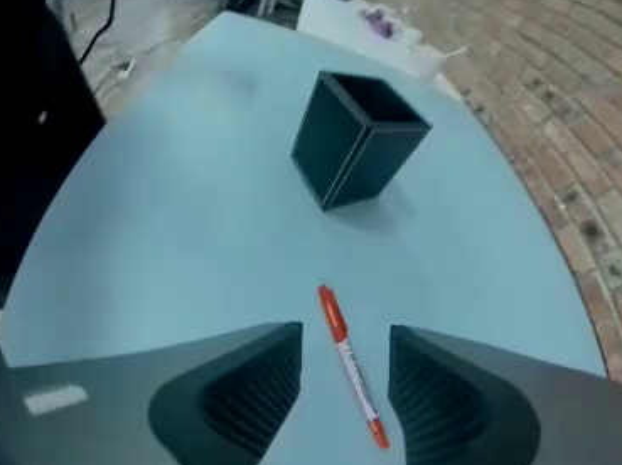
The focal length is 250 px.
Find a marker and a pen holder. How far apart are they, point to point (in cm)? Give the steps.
Marker: at (336, 322), depth ≈ 19.1 cm
Pen holder: at (359, 138), depth ≈ 19.5 cm
Gap across the image ≈ 14.7 cm
Depth gap = 19.5 - 19.1 = 0.4 cm
Distance = √(gap across the image² + depth gap²) = √(14.7² + 0.4²) = 14.7 cm
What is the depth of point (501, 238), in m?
0.368
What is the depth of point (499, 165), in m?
0.562
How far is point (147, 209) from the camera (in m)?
0.185
